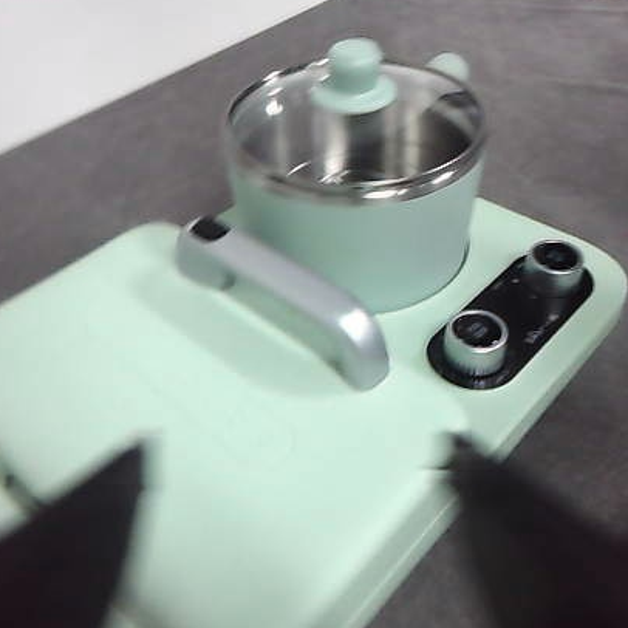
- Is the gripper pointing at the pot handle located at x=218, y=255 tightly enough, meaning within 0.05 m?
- no
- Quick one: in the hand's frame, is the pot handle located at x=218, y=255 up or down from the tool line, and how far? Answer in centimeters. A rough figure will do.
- Move 4 cm down.
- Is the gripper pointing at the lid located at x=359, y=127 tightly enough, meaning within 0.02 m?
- no
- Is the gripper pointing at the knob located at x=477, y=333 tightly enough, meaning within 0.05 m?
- no
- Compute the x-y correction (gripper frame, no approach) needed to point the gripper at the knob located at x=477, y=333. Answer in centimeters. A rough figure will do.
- Shift 10 cm right and 9 cm down.
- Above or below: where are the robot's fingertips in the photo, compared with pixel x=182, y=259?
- In the photo, the robot's fingertips are below pixel x=182, y=259.
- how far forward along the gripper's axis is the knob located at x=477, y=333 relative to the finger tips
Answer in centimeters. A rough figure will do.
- 24 cm more.
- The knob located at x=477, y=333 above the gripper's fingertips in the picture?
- Yes.
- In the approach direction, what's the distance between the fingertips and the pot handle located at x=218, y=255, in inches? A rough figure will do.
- Roughly 10 in.
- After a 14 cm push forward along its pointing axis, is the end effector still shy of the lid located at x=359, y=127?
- yes
